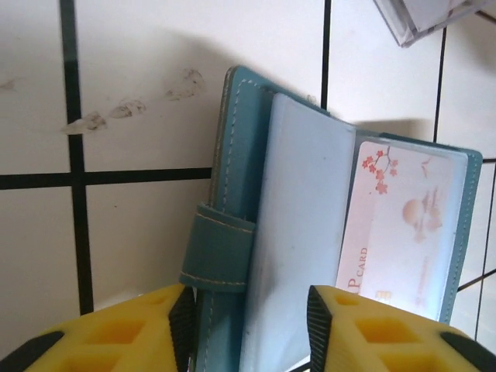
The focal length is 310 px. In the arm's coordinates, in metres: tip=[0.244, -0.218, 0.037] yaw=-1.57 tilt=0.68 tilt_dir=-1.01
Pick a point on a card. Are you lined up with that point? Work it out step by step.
Card: pixel (393, 247)
Going straight down, the gripper lands at: (251, 299)
Offset right in the image ≈ 0.089 m
Offset up in the image ≈ -0.002 m
Image right, in the arm's axes = (cos(yaw), sin(yaw)) = (cos(-1.57), sin(-1.57)) = (0.001, -1.000)
Image up, in the arm's axes = (-sin(yaw), cos(yaw)) = (1.000, 0.001)
Move = offset right × image right + offset up × image up = 0.089 × (0.001, -1.000) + (-0.002) × (1.000, 0.001) = (-0.002, -0.089) m
Target = tip + move = (0.244, -0.218) + (-0.002, -0.089) = (0.242, -0.307) m
Length of the move = √((-0.002)² + (-0.089)²) = 0.089 m
Lined up (within 0.02 m)? 0.089 ≥ 0.02, so no
